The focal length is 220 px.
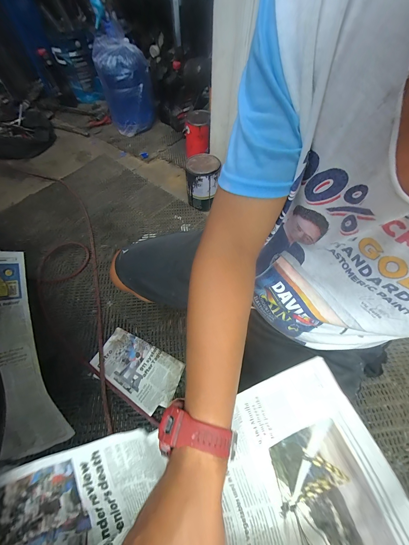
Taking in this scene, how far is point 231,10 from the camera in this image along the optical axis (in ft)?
2.00

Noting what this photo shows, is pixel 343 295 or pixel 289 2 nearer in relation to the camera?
pixel 289 2

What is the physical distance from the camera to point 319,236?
0.26m

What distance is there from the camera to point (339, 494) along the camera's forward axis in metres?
0.27

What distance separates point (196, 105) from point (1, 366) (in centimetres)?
138.3

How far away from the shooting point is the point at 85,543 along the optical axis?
0.29 meters

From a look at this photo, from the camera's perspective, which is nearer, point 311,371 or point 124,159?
point 311,371

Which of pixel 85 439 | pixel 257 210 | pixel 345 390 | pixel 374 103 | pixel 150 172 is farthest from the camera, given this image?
pixel 150 172

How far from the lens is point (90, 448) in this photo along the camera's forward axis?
0.30 metres

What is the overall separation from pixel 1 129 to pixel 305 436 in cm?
200.1

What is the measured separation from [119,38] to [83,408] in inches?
66.58

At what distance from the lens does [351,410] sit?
300mm

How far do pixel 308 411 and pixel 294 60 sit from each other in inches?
15.79

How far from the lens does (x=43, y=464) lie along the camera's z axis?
0.29 metres

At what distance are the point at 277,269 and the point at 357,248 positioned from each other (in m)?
0.12

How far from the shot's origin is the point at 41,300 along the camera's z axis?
809 millimetres

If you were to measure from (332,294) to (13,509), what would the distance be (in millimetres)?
511

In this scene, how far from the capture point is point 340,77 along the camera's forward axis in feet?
0.53

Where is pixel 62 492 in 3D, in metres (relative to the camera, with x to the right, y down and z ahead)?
(-0.190, 0.294, 0.290)

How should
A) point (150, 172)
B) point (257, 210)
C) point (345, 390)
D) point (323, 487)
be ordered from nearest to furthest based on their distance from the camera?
point (257, 210) → point (323, 487) → point (345, 390) → point (150, 172)

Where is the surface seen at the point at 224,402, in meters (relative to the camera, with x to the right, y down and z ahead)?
(0.020, 0.130, 0.218)

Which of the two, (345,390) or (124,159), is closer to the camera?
(345,390)

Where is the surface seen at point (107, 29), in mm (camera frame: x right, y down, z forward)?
(-512, -1281, 1146)
